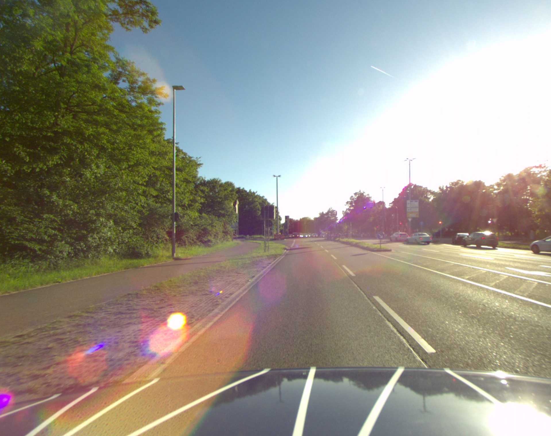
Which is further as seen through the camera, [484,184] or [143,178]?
[484,184]

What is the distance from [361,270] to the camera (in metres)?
10.3

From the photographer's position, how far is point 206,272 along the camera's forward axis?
38.7 feet

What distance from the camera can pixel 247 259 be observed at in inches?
647

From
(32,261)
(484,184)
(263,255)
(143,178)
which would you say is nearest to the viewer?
(32,261)

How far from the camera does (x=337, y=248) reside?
23697 mm

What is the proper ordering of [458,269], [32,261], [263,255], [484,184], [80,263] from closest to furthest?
[458,269] → [32,261] → [80,263] → [263,255] → [484,184]

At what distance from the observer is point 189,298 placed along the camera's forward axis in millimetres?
7528

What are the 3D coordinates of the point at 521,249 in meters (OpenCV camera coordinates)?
(22.30, 2.75, 20.33)

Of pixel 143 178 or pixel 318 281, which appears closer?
pixel 318 281

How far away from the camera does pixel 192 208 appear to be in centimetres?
2720

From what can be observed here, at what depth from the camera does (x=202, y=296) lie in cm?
771

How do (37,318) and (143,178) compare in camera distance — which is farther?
(143,178)

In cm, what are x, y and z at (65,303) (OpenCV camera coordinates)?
(-506, 214, 713)

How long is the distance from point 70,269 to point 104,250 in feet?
7.14

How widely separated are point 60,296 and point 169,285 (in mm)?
2644

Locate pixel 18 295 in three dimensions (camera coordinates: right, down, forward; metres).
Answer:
(-6.59, 2.06, 7.78)

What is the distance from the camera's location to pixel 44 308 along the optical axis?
22.0 ft

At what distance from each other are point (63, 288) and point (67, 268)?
2.69 metres

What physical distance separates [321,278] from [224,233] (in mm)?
26149

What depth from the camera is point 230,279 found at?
33.5ft

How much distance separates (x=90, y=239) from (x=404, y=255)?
1614 cm

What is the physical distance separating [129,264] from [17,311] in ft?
22.4
